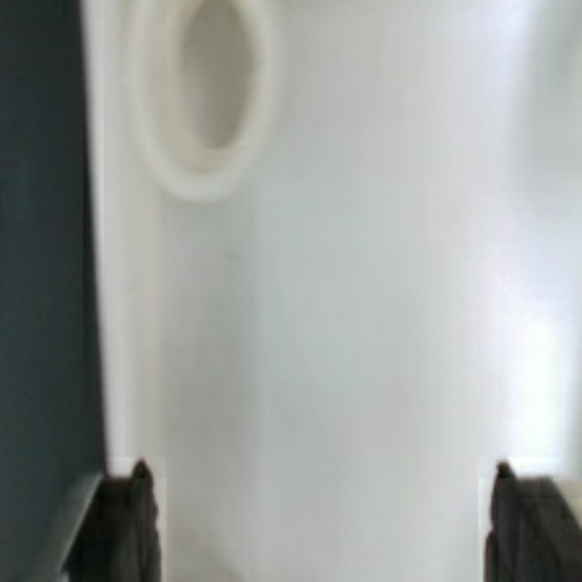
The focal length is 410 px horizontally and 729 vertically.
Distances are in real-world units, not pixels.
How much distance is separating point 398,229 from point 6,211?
0.410 ft

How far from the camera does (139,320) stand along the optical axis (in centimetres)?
13.7

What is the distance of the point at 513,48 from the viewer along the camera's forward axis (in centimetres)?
11.8

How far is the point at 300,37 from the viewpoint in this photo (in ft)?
0.39

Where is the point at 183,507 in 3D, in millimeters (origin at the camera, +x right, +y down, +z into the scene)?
(-40, 44, 147)

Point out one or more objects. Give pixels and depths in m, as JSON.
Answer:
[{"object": "round socket", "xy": [203, 92], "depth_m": 0.123}, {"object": "white panel", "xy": [365, 287], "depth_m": 0.132}]

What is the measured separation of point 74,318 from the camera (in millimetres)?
137

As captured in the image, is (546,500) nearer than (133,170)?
Yes

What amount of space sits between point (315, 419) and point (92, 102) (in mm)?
90

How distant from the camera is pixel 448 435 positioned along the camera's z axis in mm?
140

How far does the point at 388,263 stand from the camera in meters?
0.13

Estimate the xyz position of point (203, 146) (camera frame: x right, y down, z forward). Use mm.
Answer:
(-28, -24, 126)

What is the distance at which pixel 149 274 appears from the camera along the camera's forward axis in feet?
0.44

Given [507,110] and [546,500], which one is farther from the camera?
[507,110]

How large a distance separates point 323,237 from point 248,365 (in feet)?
0.12

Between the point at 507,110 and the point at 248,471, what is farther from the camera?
the point at 248,471

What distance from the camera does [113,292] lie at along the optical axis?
0.444ft
